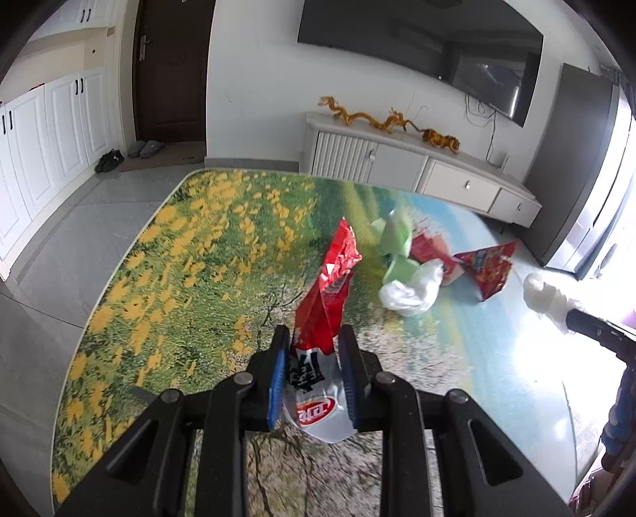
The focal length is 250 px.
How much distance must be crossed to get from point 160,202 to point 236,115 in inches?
25.40

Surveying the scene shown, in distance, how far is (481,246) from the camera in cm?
35.2

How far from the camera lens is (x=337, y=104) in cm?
104.4

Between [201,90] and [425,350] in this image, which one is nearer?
[425,350]

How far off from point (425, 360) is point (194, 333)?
20.7 centimetres

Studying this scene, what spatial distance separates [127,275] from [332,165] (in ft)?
3.534

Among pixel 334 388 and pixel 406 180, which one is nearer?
pixel 334 388

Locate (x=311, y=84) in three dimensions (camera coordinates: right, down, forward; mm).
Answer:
(-15, -969, 1023)

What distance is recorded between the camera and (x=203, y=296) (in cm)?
21.3

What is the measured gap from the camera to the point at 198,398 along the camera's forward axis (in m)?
0.068

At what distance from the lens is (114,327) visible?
16.8 centimetres

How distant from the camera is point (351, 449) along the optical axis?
13.8 cm

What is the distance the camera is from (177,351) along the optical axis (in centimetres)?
17.0

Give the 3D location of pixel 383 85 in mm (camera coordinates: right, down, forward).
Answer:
(376, -994, 1015)

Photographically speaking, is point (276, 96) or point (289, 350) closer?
point (289, 350)

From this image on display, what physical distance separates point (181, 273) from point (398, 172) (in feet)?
3.906

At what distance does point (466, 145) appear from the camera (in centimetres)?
126.7

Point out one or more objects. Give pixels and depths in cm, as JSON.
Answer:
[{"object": "red-and-white snack wrapper", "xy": [324, 302], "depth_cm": 10.2}, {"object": "printed table", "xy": [179, 278], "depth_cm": 22.2}]
